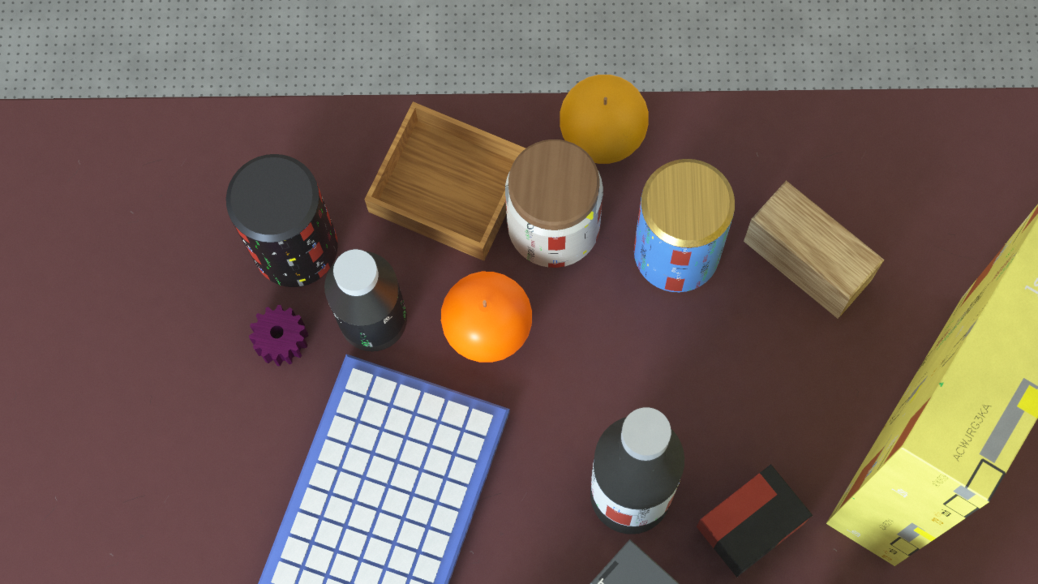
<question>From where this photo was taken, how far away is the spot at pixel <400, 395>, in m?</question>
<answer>about 1.31 m</answer>
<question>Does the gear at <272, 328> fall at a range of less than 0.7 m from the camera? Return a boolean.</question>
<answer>false</answer>
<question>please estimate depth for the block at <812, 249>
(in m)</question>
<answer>about 1.29 m</answer>
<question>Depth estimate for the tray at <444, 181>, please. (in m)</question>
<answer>about 1.37 m</answer>
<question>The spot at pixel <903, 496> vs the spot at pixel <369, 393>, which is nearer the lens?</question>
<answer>the spot at pixel <903, 496></answer>
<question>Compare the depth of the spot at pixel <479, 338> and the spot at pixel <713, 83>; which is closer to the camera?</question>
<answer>the spot at pixel <479, 338></answer>
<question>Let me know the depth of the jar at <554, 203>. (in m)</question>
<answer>about 1.26 m</answer>
